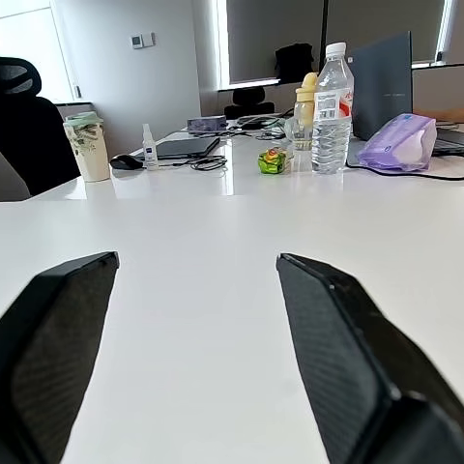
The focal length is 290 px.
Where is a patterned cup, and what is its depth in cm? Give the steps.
Location: (89, 145)
Opposite edges: (73, 150), (104, 144)
Span in pixels = √((104 − 73)² + (150 − 144)²) = 32 px
Actual span ≈ 7.4 cm
Distance = focal length × actual span / span in pixels = 290 × 7.4 / 32 = 67.1 cm
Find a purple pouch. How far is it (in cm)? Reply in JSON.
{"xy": [394, 144], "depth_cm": 53.8}
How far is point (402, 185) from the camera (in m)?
0.503
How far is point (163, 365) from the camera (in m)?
0.213
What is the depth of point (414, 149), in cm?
52.4
